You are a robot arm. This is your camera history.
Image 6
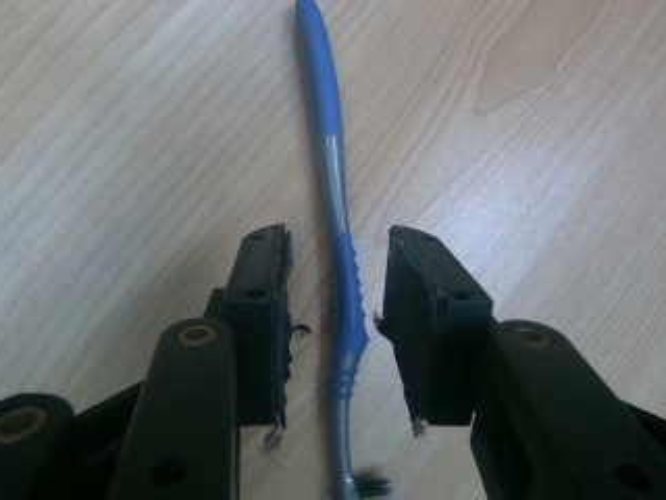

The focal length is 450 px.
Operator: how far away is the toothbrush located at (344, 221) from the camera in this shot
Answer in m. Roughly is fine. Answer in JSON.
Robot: {"answer_m": 0.15}
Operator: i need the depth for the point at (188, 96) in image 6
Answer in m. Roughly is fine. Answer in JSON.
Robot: {"answer_m": 0.14}
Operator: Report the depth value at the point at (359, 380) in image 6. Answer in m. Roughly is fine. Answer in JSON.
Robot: {"answer_m": 0.15}
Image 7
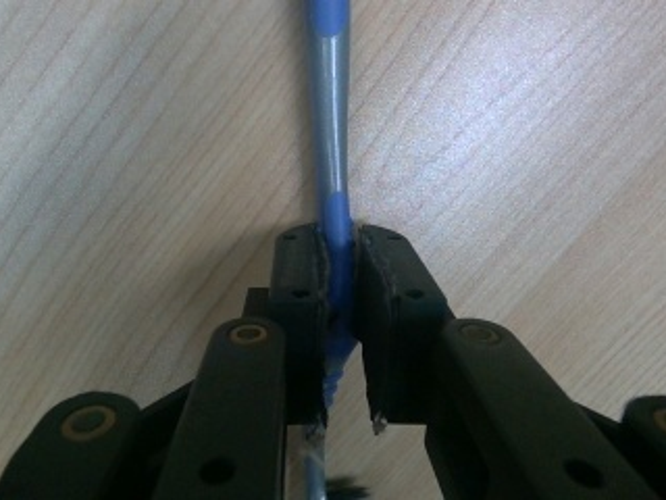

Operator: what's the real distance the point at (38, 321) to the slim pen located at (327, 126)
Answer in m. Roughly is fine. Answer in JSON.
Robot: {"answer_m": 0.08}
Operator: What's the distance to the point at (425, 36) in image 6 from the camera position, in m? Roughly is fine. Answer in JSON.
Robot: {"answer_m": 0.16}
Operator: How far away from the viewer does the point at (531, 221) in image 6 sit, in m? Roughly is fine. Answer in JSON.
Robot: {"answer_m": 0.16}
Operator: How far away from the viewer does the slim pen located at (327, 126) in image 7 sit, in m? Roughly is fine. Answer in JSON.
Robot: {"answer_m": 0.09}
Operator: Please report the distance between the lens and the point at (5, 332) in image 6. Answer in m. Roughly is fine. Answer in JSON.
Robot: {"answer_m": 0.13}
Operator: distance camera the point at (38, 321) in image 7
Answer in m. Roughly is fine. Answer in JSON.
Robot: {"answer_m": 0.10}
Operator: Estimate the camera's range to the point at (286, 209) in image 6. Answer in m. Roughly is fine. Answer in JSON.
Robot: {"answer_m": 0.15}
